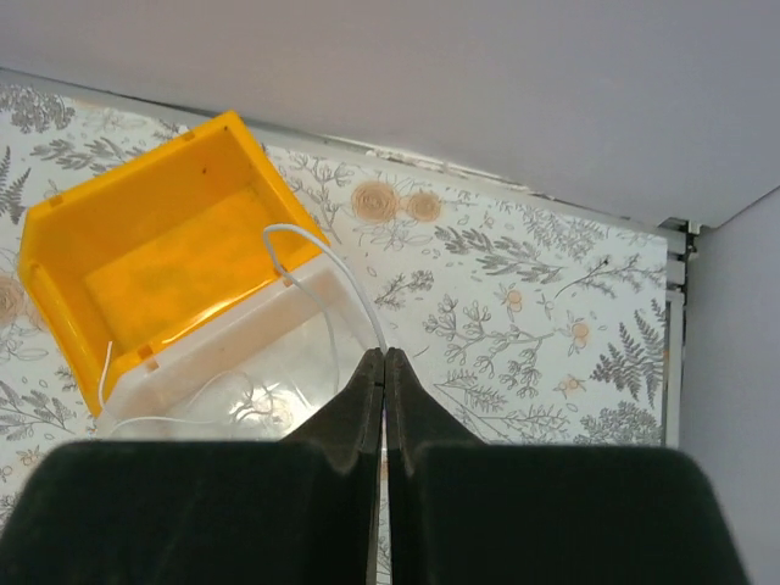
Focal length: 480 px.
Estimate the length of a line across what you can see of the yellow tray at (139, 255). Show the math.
Real span ≈ 17.9 cm
Edges: (48, 323), (270, 163)
Span in pixels = √((270 − 48)² + (323 − 163)²) = 274 px
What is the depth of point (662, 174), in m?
0.379
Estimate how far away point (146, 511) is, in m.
0.031
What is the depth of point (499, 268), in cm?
38.8
